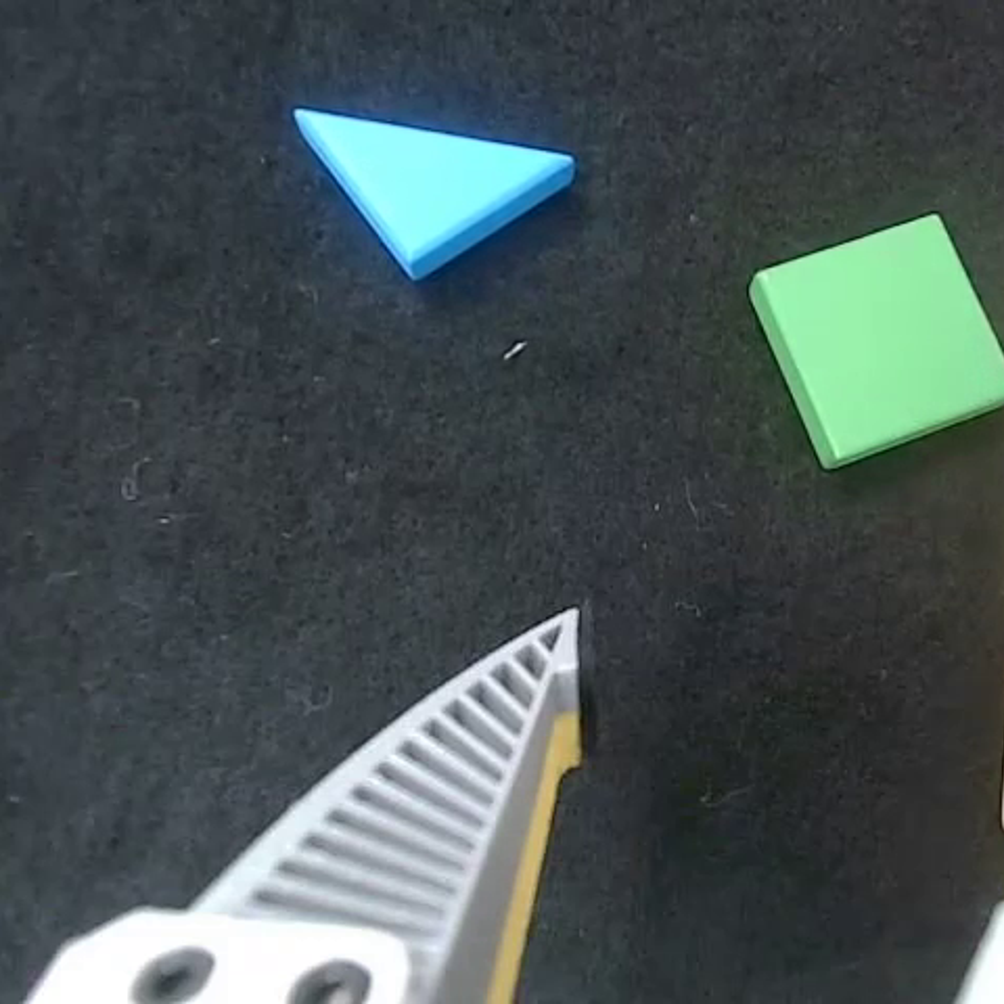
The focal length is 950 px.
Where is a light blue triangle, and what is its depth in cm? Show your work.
Position in the image: (438, 180)
Opposite edges: (411, 276), (436, 132)
Size in pixels = √((436 − 411)² + (276 − 132)²) = 146 px
Real size ≈ 2.6 cm
Distance = focal length × real size / size in pixels = 950 × 2.6 / 146 = 16.9 cm
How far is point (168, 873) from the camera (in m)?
0.14
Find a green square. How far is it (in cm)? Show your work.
Position in the image: (887, 333)
Opposite edges: (782, 378), (979, 299)
Size in pixels = √((979 − 782)² + (378 − 299)²) = 212 px
Real size ≈ 3.6 cm
Distance = focal length × real size / size in pixels = 950 × 3.6 / 212 = 16.1 cm
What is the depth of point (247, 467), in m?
0.16
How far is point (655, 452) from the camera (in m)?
0.16
